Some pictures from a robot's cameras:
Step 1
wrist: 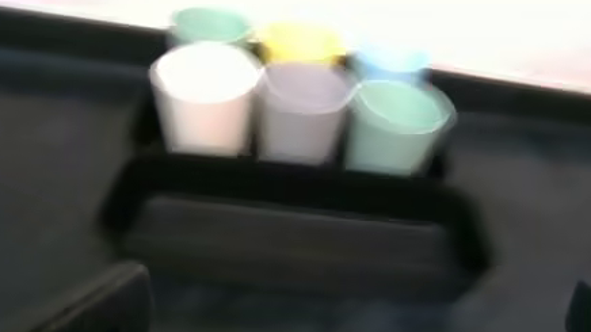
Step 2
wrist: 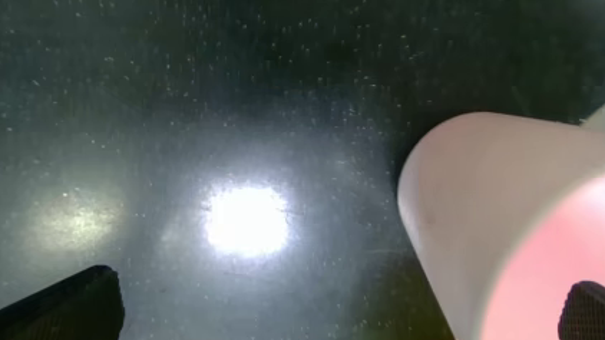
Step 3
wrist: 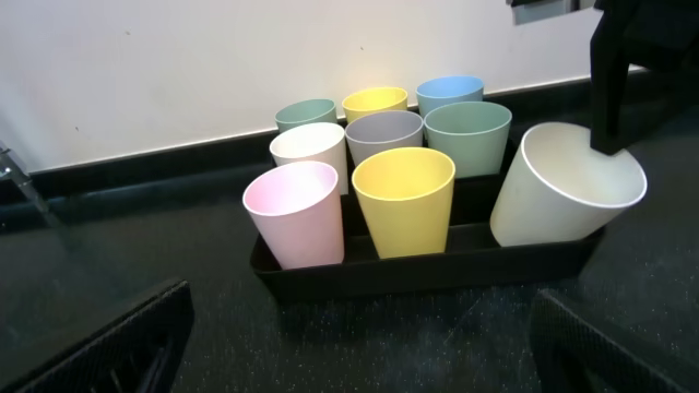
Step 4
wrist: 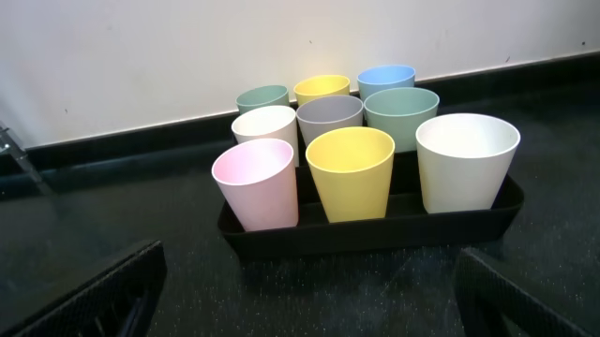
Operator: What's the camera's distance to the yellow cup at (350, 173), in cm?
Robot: 24.1
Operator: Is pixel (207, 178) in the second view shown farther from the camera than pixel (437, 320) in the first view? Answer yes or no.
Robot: no
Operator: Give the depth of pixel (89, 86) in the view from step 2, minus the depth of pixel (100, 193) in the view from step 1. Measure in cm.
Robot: -22.5
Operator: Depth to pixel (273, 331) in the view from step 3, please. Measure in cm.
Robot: 28.0
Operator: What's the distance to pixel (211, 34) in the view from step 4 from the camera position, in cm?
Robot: 47.1
